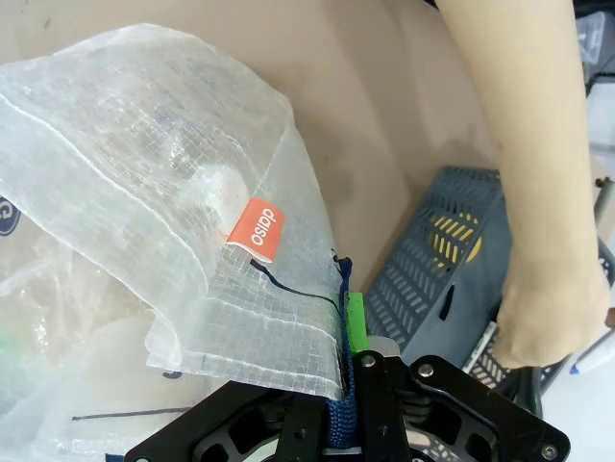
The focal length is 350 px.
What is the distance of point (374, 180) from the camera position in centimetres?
35.4

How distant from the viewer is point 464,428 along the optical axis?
3.12 inches

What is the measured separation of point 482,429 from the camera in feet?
0.24

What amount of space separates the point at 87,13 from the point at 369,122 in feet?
1.09

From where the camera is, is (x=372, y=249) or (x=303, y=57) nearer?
(x=303, y=57)

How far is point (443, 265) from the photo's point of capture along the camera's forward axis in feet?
0.92

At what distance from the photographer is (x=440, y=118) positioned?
0.35 m

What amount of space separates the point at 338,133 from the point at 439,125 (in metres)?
0.11

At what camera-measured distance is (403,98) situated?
335 millimetres

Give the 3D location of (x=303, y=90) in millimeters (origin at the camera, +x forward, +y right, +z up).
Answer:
(321, -5, 143)

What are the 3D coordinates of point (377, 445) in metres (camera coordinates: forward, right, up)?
(0.068, 0.015, -0.047)

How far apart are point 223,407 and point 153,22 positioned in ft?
1.17

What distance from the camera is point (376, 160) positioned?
1.145ft

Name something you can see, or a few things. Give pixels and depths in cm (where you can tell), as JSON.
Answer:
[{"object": "basket", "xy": [453, 260], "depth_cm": 27.0}, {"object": "orange tag", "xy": [258, 230]}]

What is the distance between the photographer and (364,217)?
0.36 m

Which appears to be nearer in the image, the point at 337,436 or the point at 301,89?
the point at 337,436

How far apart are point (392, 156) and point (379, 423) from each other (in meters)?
0.31

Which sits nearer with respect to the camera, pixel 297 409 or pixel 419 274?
pixel 297 409
